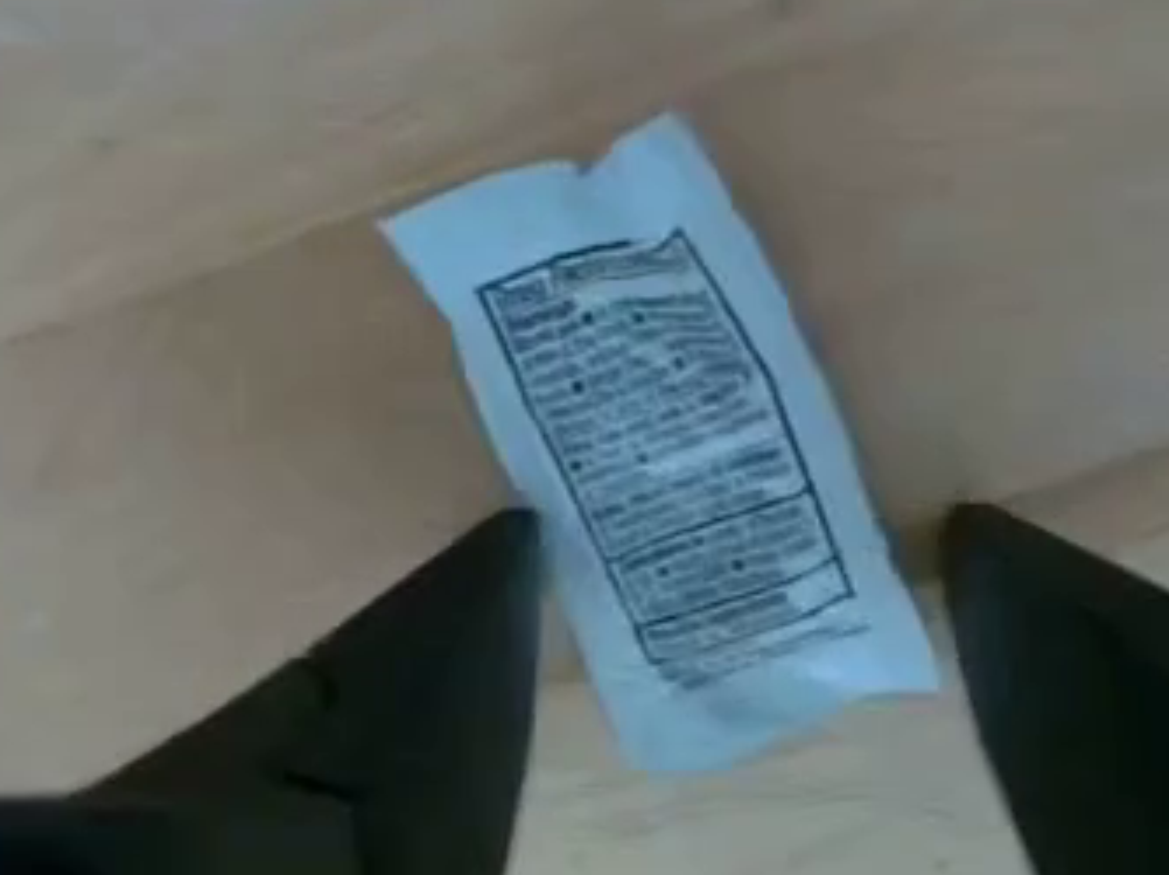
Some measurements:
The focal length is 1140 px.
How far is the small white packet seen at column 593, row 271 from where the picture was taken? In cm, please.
The camera is 10 cm from the small white packet seen at column 593, row 271.
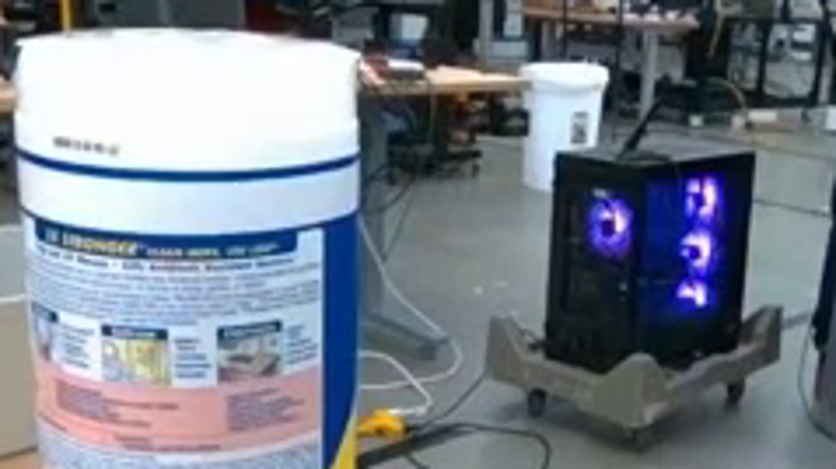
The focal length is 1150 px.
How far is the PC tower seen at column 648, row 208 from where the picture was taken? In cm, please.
The camera is 235 cm from the PC tower seen at column 648, row 208.
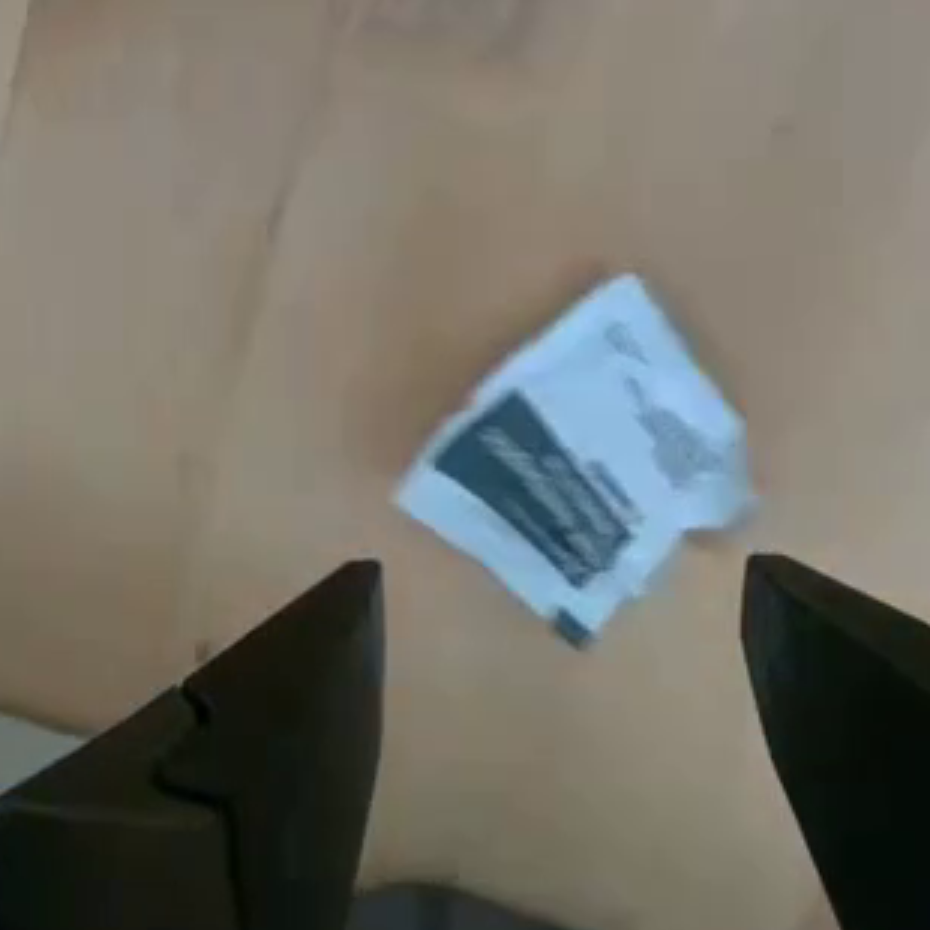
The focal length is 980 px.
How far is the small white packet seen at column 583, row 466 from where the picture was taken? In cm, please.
The camera is 17 cm from the small white packet seen at column 583, row 466.
